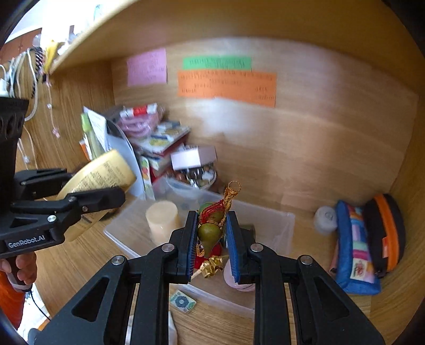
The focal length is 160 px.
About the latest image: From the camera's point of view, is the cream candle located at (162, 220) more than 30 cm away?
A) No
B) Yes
A) No
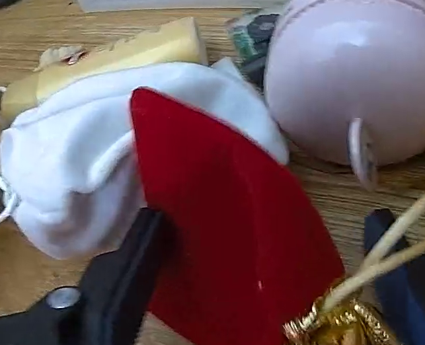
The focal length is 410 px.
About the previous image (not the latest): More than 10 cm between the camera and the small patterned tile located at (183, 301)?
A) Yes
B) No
A) Yes
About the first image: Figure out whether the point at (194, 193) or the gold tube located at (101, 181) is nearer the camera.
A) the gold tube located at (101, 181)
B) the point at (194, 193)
A) the gold tube located at (101, 181)
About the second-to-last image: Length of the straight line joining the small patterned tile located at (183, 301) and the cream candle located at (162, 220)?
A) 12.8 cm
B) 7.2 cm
A) 12.8 cm
